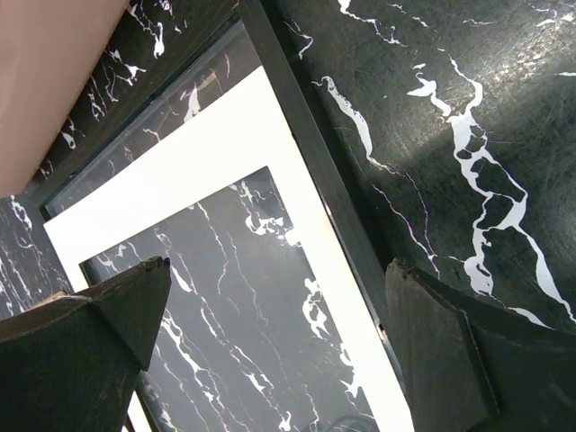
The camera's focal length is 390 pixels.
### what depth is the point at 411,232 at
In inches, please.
8.0

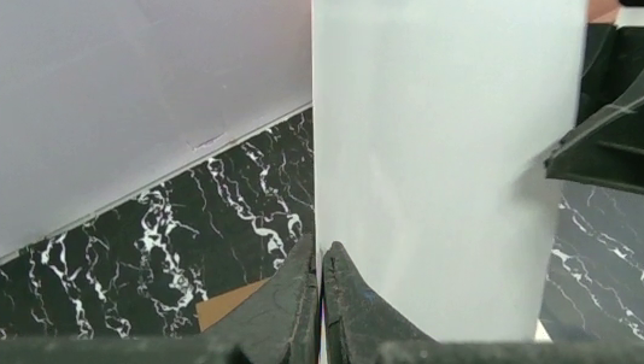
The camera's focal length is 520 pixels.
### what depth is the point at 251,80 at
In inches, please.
31.7

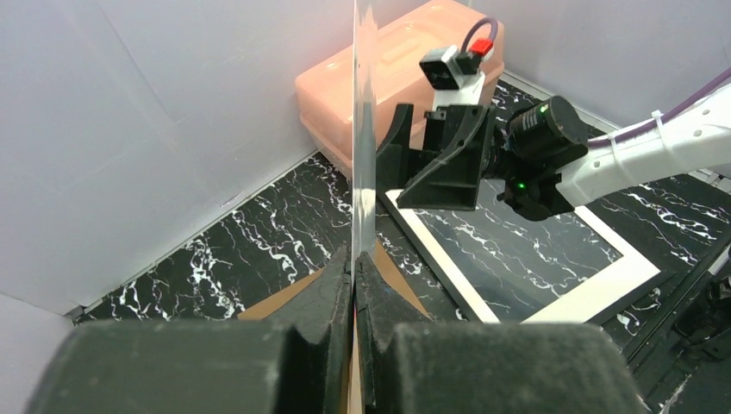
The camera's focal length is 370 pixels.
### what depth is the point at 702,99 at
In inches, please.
13.7

